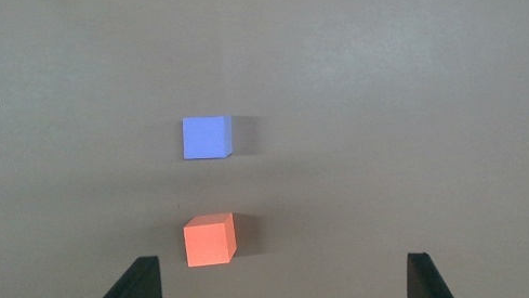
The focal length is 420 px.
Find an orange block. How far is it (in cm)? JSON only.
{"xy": [209, 234], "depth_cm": 61.8}
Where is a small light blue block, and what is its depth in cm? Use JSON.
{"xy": [207, 134], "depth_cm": 61.1}
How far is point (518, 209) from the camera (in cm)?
66.9
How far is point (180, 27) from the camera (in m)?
0.665
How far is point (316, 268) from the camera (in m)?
0.677
